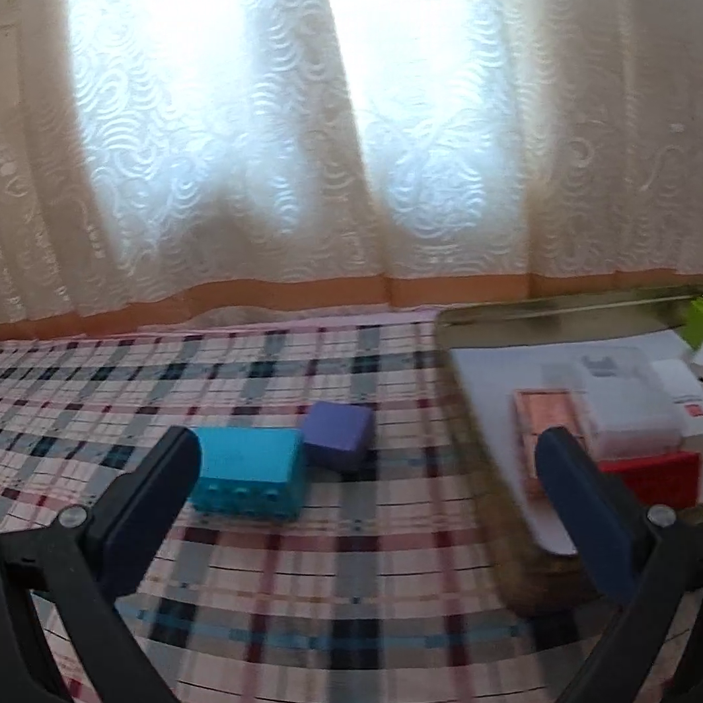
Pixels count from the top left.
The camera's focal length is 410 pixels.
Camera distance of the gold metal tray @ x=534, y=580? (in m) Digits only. 0.112
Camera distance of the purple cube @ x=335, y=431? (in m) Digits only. 0.220
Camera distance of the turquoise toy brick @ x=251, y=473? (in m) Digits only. 0.179
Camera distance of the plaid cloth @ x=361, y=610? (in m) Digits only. 0.139
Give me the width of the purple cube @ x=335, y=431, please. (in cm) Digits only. 4.1
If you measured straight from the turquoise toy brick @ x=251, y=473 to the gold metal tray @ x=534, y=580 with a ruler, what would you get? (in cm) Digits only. 13.4
